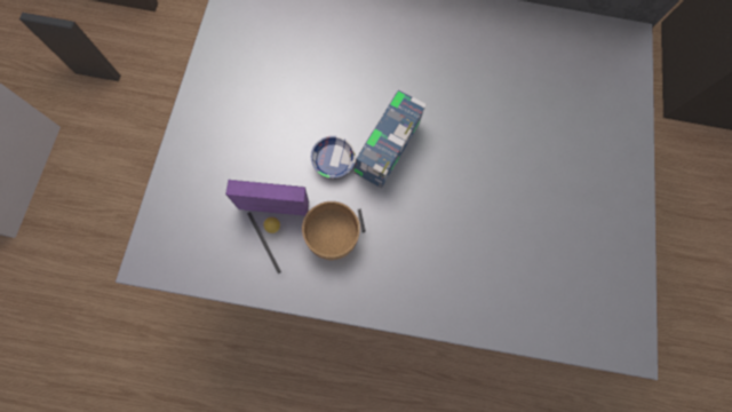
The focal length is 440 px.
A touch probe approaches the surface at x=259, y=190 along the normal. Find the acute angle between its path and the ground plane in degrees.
around 89°

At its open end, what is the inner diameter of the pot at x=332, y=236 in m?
around 0.13 m

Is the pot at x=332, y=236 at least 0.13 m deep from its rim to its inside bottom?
no

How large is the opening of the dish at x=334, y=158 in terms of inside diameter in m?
around 0.11 m

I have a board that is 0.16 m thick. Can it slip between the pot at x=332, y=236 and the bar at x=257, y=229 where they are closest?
no

